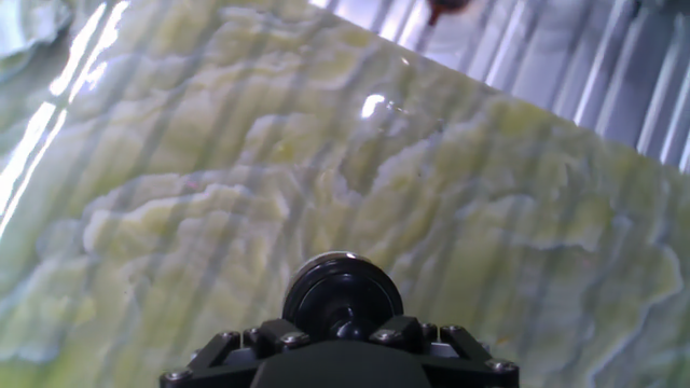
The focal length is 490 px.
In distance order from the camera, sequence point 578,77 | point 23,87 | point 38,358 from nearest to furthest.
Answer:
point 38,358 < point 23,87 < point 578,77

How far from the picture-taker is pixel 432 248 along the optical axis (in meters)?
0.378

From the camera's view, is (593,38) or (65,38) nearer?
(65,38)

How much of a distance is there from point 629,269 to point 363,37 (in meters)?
0.283

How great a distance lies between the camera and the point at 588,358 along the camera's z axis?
0.378 meters

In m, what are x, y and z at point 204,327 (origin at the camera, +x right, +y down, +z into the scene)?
(-0.105, 0.100, 0.355)

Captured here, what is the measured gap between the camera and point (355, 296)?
8.85 inches

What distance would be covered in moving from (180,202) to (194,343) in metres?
0.103

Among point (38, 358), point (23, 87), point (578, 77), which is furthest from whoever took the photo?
point (578, 77)

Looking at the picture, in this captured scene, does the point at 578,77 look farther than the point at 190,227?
Yes

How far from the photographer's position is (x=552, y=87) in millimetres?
409

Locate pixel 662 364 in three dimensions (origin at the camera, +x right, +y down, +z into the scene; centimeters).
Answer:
(24.7, 13.8, 38.3)

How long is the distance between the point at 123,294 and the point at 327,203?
0.530 feet

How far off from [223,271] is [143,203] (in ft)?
0.255

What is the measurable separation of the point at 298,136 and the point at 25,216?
0.675ft

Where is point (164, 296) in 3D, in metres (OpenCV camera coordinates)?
(-0.134, 0.078, 0.356)

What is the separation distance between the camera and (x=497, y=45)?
0.409m

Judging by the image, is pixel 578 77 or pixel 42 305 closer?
pixel 42 305

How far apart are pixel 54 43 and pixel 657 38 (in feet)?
1.631

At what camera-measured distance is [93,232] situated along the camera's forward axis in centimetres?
35.7

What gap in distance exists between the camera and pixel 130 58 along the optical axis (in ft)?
1.232

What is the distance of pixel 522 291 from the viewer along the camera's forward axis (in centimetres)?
38.0

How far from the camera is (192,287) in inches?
14.10
